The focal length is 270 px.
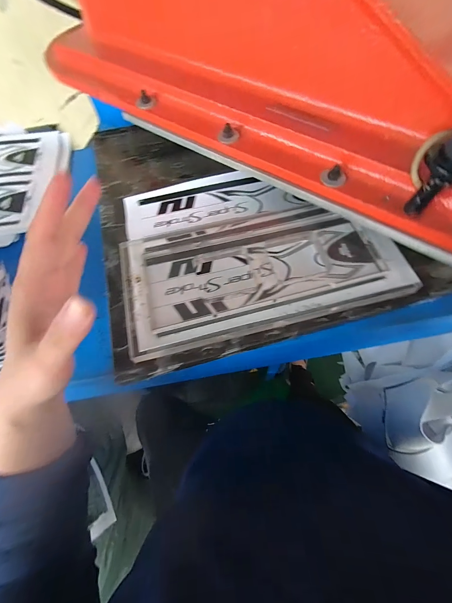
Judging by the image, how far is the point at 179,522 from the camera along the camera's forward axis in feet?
1.423

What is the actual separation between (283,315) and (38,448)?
24.7 centimetres

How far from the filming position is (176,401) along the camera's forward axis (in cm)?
81.4

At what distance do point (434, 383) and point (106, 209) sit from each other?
57.7 cm

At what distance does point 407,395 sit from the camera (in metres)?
0.455

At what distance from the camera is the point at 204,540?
0.433m

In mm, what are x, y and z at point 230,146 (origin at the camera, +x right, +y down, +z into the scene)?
(7, -205, 353)

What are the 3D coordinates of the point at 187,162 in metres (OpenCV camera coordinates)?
(-0.062, -0.222, 0.427)

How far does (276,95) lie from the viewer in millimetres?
353

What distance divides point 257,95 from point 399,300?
0.322 m

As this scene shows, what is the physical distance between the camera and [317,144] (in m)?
0.326

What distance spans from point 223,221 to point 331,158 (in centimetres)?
15.1

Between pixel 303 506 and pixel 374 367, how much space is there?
28.9 centimetres

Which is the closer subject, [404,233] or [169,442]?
[404,233]

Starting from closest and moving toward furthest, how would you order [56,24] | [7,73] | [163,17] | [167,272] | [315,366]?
[167,272]
[163,17]
[56,24]
[7,73]
[315,366]

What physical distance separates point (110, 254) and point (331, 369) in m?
1.110

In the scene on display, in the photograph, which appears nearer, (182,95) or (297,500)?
(182,95)

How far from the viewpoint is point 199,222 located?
36.9cm

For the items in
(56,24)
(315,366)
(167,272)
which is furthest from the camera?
(315,366)

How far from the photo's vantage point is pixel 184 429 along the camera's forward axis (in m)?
0.796

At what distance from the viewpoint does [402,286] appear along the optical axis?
306 millimetres

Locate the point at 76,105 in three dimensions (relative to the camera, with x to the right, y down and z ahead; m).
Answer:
(-0.525, -0.688, 0.938)
